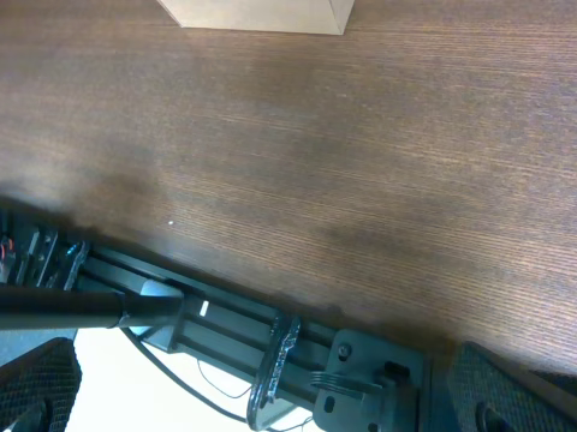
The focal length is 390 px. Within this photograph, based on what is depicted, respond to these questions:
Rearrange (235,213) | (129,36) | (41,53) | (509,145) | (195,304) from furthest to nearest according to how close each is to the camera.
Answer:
(41,53) > (129,36) > (235,213) > (195,304) > (509,145)

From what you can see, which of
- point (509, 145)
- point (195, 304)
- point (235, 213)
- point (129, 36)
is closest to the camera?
point (509, 145)

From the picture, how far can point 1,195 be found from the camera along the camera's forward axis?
475 mm

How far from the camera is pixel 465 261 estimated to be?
280 millimetres

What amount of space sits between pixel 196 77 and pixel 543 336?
373 mm

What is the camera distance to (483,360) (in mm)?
84

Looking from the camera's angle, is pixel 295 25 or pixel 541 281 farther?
pixel 295 25

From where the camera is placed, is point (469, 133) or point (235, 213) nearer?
point (469, 133)

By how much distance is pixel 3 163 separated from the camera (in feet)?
1.602

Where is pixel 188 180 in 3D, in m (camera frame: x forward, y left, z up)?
(0.379, 0.099, 0.035)

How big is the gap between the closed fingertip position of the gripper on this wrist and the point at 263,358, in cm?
20.4

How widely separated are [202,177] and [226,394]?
0.196 metres

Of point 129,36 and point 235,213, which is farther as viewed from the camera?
point 129,36

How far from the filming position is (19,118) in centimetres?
49.8

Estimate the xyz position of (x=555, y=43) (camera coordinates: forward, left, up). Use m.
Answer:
(0.293, -0.194, 0.126)

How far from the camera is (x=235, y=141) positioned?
37.0 cm

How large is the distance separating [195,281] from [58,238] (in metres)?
0.170

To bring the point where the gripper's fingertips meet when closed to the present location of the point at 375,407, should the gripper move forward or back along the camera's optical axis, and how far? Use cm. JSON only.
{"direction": "forward", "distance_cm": 15.9}

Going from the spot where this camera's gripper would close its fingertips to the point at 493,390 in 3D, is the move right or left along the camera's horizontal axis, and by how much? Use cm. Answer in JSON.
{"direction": "right", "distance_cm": 4.7}

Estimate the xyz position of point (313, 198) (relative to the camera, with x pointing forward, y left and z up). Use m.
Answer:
(0.330, -0.020, 0.015)

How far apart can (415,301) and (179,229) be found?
0.218 m

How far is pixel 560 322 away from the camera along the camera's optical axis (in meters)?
0.254

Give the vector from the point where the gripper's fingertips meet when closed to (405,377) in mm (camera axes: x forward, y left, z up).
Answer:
(159, -80, -69)

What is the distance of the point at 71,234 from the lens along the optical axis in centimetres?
40.5

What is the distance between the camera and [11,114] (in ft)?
1.662

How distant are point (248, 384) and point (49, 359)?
256 mm

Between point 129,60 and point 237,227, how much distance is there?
26.1 centimetres
